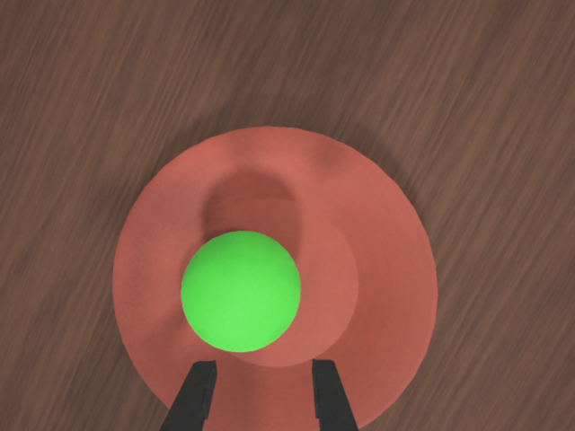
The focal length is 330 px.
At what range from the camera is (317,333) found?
0.719 feet

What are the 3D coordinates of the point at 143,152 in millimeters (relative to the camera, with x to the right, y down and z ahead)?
(-100, -44, 229)

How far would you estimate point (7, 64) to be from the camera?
0.772 ft

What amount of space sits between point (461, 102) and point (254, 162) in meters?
0.136

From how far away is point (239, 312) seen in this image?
0.155 m

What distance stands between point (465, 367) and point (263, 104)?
0.219m

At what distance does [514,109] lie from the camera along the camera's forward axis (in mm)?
205

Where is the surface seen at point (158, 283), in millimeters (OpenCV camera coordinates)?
(-86, 45, 220)

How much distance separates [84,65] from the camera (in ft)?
0.755

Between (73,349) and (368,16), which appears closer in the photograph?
(368,16)

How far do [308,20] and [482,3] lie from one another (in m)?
0.108

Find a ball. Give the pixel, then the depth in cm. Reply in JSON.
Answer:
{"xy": [241, 291], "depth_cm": 15.6}

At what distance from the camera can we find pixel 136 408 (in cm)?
23.8

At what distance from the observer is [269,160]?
20.6cm

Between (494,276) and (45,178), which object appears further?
(45,178)

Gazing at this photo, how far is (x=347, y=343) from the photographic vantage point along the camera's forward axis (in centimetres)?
21.5

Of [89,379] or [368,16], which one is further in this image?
[89,379]

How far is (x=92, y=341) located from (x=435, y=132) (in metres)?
0.279

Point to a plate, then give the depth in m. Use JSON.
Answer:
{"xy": [333, 253], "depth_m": 0.216}
